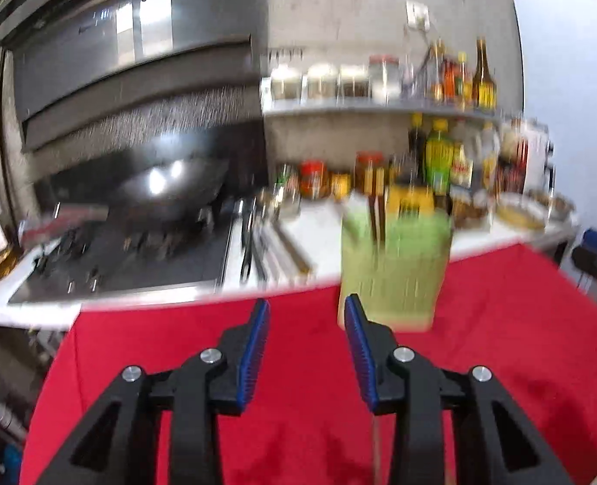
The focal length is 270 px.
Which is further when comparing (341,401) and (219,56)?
(219,56)

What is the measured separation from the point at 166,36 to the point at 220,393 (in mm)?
797

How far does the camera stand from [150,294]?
0.431m

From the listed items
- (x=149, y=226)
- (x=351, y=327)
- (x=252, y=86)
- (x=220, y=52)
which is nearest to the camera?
(x=351, y=327)

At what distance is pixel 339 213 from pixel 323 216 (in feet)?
0.150

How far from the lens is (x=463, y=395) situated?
2.29 inches

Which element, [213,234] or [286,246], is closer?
[286,246]

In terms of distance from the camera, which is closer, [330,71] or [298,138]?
[330,71]

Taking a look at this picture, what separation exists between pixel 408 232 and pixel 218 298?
0.312 meters

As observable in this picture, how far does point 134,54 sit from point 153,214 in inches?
19.50

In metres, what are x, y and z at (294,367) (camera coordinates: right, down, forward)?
(-0.006, 0.152, 0.301)

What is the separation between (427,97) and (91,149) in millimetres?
1048

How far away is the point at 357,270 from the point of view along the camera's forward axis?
1.014ft

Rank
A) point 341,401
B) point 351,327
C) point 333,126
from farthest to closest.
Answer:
point 333,126, point 341,401, point 351,327

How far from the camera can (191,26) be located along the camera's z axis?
19.06 inches

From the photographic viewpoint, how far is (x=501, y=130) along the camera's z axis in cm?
65.9

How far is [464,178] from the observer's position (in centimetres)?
75.5

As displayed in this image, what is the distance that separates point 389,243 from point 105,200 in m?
0.651

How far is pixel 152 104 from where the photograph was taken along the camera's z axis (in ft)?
2.021

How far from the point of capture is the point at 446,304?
361 mm

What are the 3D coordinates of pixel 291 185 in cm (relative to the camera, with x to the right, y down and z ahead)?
(-2.0, -15.7, 73.2)

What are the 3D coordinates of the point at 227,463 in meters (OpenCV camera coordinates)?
(-0.073, 0.220, 0.191)

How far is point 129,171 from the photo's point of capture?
2.270ft
